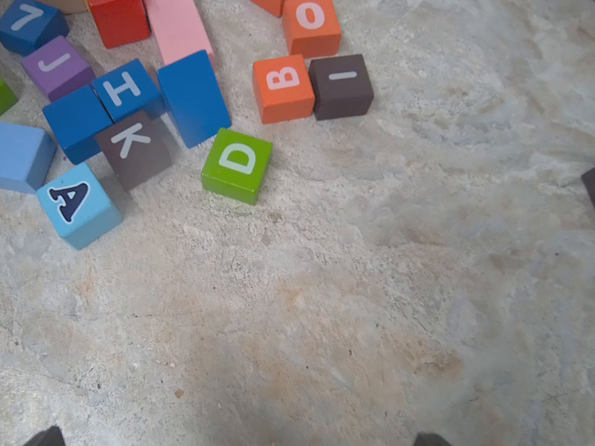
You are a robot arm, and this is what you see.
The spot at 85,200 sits 6.5 inches from the camera.
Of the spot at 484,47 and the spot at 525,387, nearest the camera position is the spot at 525,387.
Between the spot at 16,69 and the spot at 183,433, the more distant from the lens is the spot at 16,69.
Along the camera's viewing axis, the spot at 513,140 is 9.4 inches out.
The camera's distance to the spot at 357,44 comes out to 9.9 inches.
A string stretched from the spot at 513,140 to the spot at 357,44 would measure 4.3 inches.
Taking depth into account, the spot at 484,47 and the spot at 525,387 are 7.6 inches apart.
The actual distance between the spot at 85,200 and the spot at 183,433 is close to 4.5 inches.
